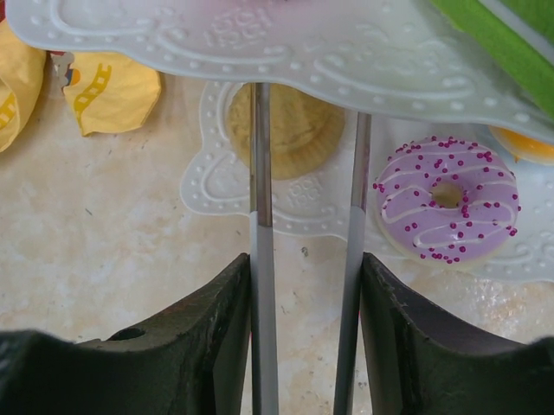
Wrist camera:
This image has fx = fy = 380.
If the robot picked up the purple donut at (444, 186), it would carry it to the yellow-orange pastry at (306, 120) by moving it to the left in the frame.
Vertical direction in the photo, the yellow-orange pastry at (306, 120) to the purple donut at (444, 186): down.
